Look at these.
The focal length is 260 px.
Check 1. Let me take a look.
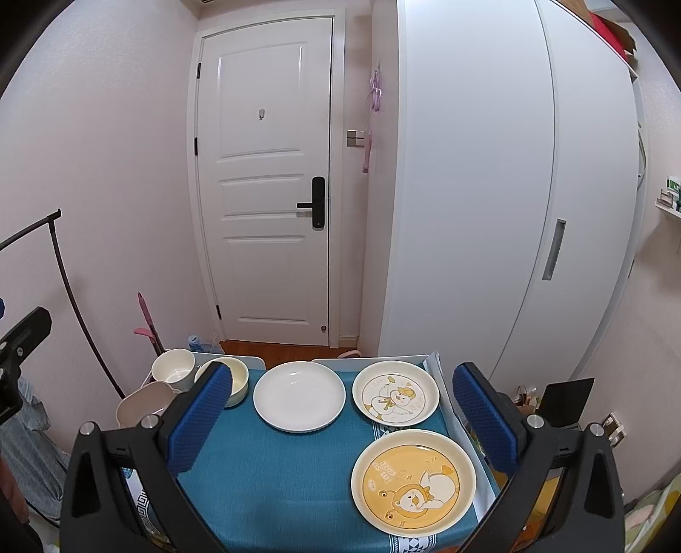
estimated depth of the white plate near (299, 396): 0.488m
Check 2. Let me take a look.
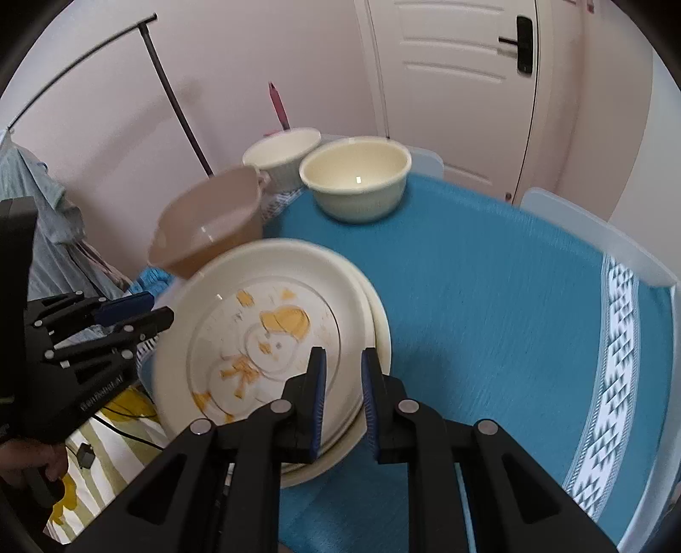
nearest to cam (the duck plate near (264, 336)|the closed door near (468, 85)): The duck plate
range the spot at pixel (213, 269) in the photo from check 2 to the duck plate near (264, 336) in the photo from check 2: 0.070m
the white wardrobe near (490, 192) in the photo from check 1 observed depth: 0.558m
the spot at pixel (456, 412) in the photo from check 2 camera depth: 0.160m
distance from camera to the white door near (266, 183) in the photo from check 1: 1.256m
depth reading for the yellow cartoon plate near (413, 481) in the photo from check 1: 0.323m
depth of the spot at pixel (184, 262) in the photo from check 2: 0.214m
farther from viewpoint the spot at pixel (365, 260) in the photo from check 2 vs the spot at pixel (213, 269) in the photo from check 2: The spot at pixel (365, 260) in the photo from check 2
